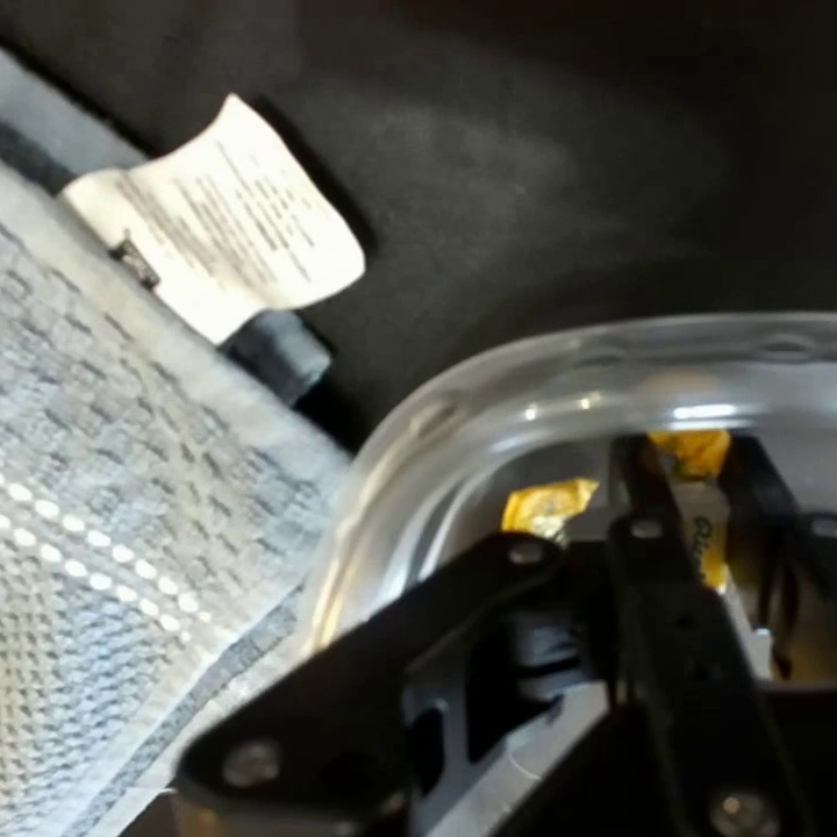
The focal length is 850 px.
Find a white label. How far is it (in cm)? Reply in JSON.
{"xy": [216, 219], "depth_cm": 14.7}
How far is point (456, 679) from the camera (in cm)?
10.1
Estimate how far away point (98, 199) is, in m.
0.14
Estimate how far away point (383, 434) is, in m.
0.17
